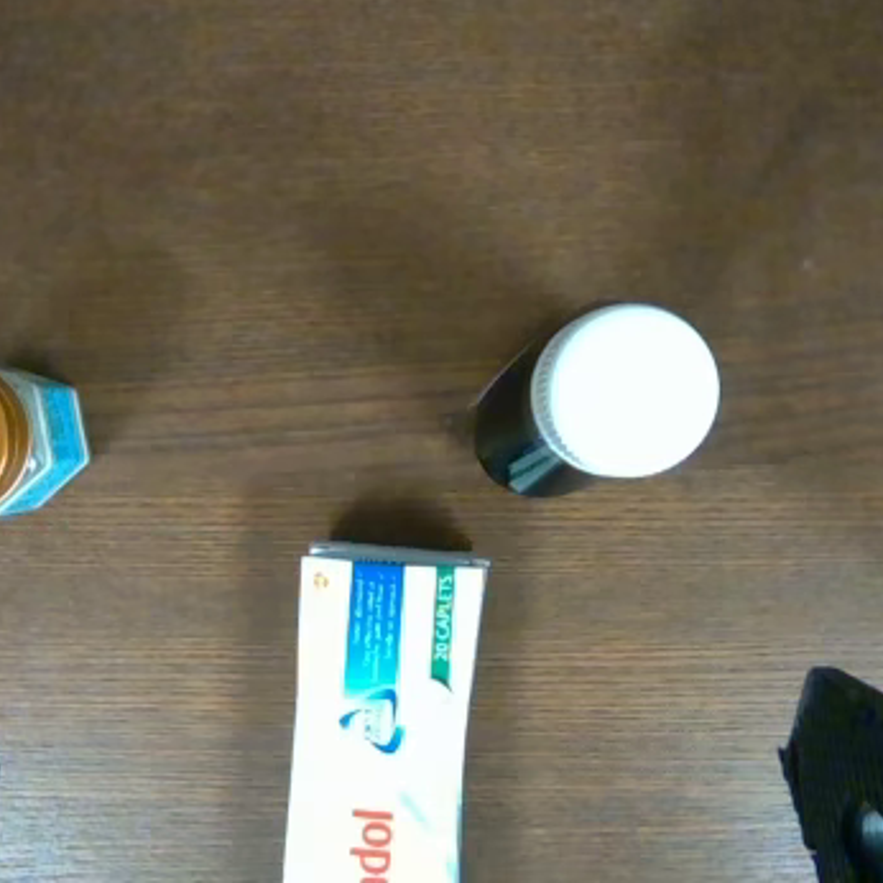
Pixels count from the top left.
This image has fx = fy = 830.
the white carton seen at <386, 613> ahead of fingertips along the gripper's pointing direction: 0.106 metres
